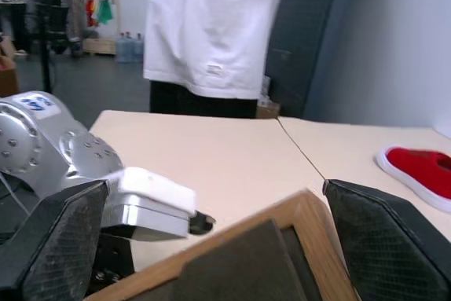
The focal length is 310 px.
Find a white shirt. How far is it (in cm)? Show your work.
Position in the image: (215, 33)
Edges: (146, 29), (268, 39)
Size in pixels = sqrt((268 - 146)**2 + (39 - 29)**2) = 122 px
Real size ~ 32.8 cm
Distance from the camera = focal length * real size / size in pixels = 310 * 32.8 / 122 = 83.3 cm
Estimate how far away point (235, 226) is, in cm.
13.4
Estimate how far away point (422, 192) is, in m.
0.48
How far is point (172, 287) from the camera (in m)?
0.14
